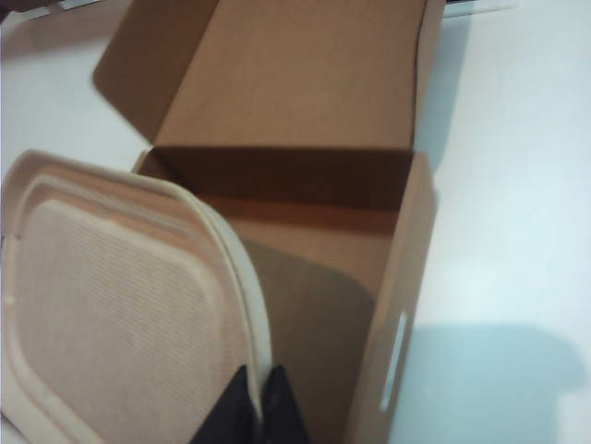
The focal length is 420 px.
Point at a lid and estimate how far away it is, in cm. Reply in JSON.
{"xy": [224, 73], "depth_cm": 30.5}
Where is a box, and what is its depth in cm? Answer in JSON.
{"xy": [275, 108], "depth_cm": 26.9}
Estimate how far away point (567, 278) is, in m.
0.21
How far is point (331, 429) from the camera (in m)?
0.22
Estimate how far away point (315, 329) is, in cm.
25.2
